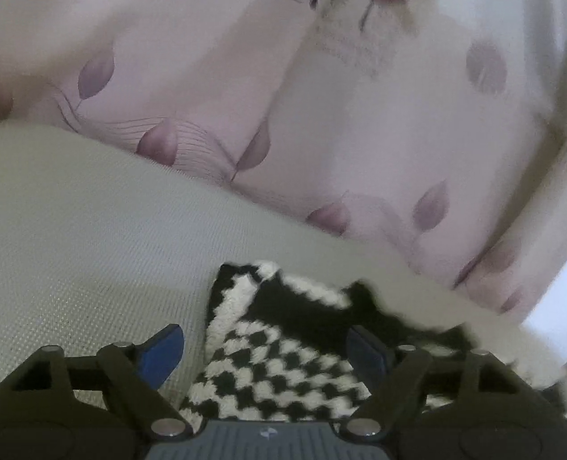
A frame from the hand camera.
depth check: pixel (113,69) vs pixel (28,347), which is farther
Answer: Pixel (113,69).
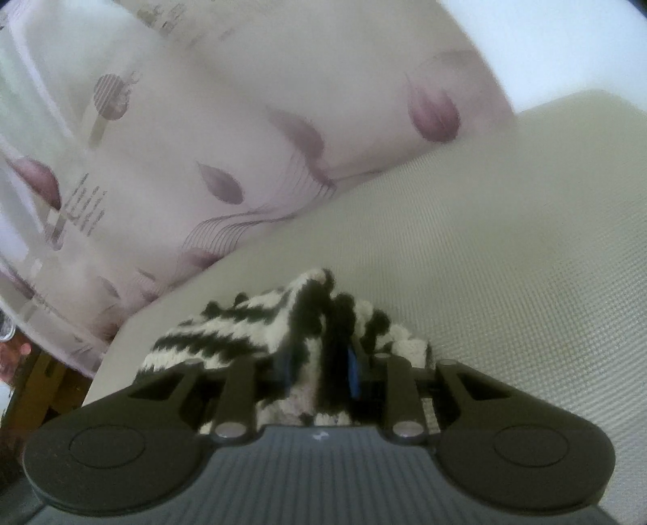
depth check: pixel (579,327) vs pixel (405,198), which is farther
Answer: Pixel (405,198).
